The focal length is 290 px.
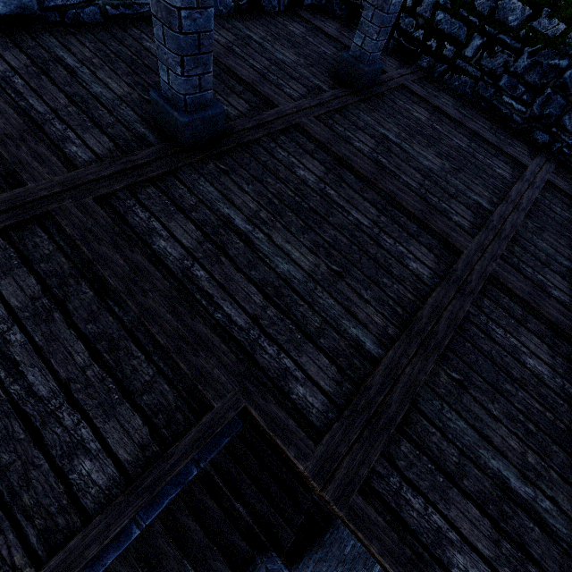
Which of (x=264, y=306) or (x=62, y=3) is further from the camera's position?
(x=62, y=3)

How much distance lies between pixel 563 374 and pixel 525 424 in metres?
0.81

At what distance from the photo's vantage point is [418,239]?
127 inches

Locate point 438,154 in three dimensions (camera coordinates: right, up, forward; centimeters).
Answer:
(231, 199, 433)

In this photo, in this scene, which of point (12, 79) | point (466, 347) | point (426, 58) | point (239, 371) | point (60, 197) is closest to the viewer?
point (239, 371)

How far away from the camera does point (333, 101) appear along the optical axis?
4.35 metres

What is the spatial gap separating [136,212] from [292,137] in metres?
2.21

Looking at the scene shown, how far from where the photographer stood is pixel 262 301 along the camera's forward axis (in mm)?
2350

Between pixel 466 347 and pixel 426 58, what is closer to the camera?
pixel 466 347

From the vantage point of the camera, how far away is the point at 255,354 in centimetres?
211

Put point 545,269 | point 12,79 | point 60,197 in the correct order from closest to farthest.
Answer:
point 60,197 → point 12,79 → point 545,269

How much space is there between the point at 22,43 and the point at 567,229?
24.3 ft

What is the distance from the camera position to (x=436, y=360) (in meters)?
2.42

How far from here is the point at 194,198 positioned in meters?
2.75

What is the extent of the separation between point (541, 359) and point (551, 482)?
3.47 feet

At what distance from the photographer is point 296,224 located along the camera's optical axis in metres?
2.88

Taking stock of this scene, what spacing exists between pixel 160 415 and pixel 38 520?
0.68 meters

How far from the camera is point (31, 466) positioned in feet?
4.99

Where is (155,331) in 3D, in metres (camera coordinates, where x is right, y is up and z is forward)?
(-0.91, -0.32, 2.00)

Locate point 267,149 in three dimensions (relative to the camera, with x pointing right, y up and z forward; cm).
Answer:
(-22, 163, 342)

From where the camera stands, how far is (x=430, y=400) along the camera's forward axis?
2.24 metres

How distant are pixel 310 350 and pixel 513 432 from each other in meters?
1.76

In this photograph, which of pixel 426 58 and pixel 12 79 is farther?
pixel 426 58
